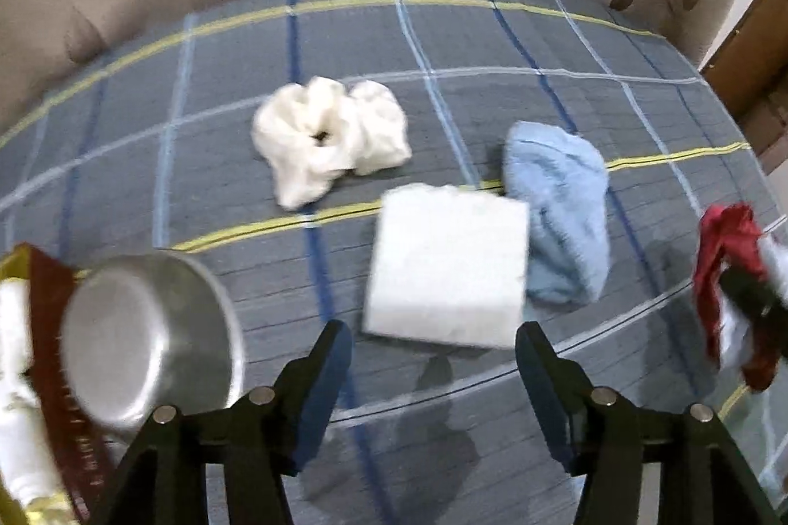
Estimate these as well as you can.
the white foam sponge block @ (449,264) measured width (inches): 2.8
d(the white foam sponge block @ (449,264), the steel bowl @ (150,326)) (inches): 6.5
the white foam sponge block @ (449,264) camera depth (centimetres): 15.5
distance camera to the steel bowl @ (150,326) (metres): 0.139
